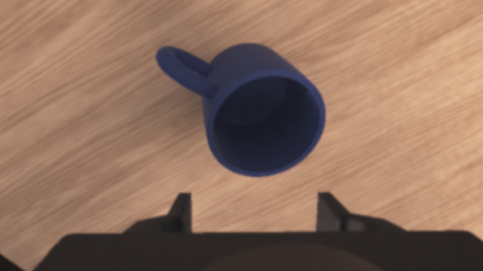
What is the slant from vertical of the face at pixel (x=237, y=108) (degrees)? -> 90°.
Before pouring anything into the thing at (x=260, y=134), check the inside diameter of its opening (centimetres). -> 6.3 centimetres.
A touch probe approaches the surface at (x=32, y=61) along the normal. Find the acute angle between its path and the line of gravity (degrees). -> 0°.
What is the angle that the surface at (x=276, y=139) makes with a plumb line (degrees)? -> 3°.
